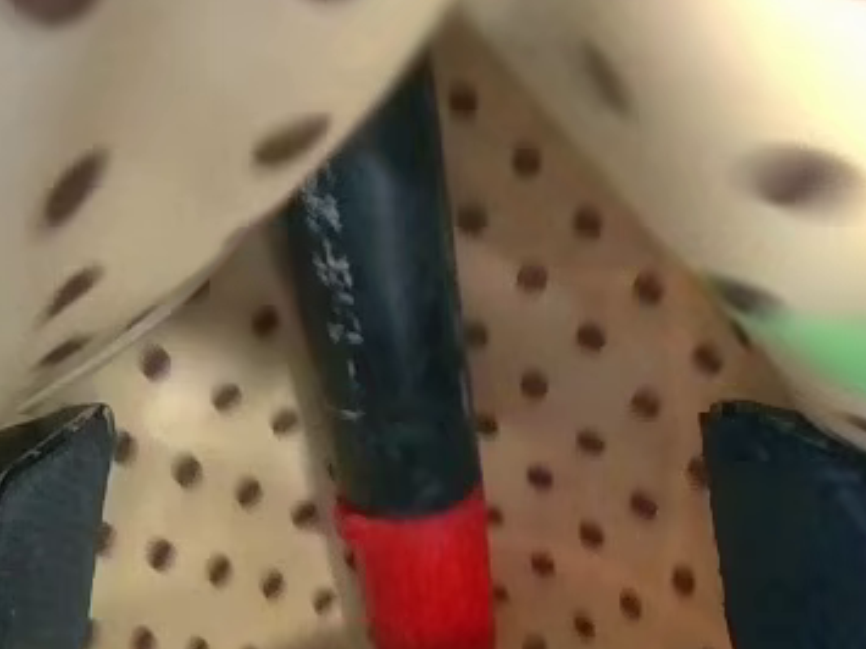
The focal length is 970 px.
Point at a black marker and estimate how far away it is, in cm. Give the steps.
Location: (379, 384)
Endpoints: (321, 390), (466, 373)
Span in the image = sqrt((466 - 321)^2 + (390 - 373)^2) = 146 px
Actual span ≈ 1.6 cm
Distance from the camera = focal length * actual span / span in the image = 970 * 1.6 / 146 = 10.6 cm
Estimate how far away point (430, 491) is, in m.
0.109
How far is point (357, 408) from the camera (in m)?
0.104
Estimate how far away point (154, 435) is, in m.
0.124
